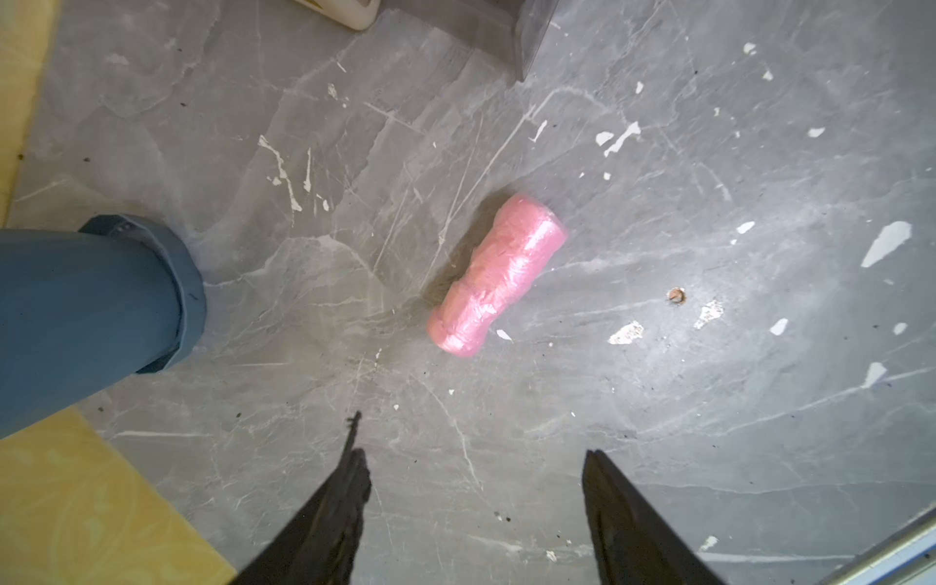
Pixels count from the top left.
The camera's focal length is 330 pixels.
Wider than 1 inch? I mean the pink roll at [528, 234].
Yep
